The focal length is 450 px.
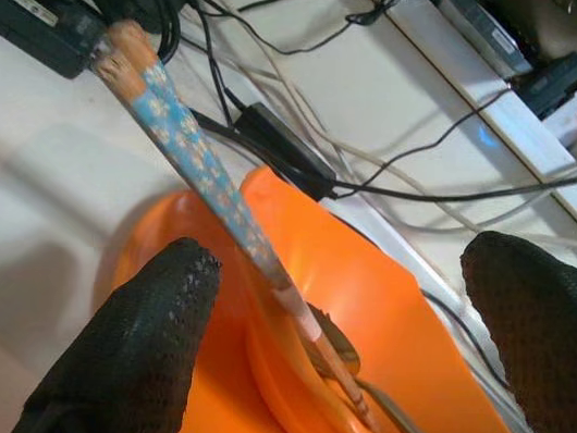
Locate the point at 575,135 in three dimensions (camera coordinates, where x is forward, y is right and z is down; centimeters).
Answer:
(51.9, 34.4, -9.8)

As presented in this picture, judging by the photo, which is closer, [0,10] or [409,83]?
[0,10]

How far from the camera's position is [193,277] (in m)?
0.088

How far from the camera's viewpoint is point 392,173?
0.511 meters

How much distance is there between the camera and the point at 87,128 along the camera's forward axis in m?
0.278

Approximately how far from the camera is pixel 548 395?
0.069 metres

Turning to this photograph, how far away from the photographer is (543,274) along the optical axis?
76 millimetres

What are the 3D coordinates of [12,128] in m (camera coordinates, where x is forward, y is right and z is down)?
(0.228, -0.138, -0.044)

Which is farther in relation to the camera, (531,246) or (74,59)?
(74,59)

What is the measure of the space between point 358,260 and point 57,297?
19.1 centimetres

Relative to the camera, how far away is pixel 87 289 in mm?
189

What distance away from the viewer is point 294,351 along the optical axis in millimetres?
146

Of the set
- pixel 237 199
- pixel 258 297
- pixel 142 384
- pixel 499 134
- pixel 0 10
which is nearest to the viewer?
pixel 142 384

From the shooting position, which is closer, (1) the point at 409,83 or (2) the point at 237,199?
(2) the point at 237,199

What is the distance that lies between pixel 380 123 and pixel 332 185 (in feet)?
0.324

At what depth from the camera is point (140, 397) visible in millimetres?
63

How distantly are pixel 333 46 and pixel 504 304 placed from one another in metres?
0.488

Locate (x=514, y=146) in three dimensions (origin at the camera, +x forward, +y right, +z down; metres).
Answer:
(0.485, 0.251, -0.078)

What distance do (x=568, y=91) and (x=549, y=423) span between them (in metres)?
0.568

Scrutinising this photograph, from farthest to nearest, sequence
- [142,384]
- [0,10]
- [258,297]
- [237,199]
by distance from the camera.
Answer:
[0,10]
[258,297]
[237,199]
[142,384]

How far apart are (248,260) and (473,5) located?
0.415 meters

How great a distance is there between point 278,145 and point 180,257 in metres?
0.409

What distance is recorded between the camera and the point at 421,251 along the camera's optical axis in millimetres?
558
